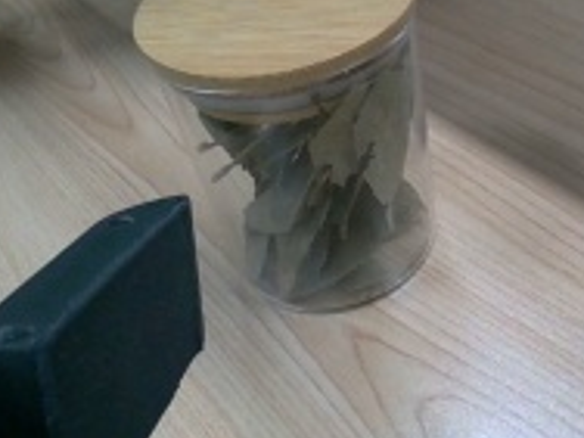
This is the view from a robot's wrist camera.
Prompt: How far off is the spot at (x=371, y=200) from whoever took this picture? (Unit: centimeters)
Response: It's roughly 17.2 cm from the lens.

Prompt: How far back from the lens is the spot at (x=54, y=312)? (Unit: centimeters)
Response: About 7.1 cm from the camera.

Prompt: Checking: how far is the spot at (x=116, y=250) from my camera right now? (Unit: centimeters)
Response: Estimated at 8.3 cm.

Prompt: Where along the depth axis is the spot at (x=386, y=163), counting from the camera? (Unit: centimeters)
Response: 16.7 cm.

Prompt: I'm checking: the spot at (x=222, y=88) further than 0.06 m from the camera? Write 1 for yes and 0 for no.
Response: 1

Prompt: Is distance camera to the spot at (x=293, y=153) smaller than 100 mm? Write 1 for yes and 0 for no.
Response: 0

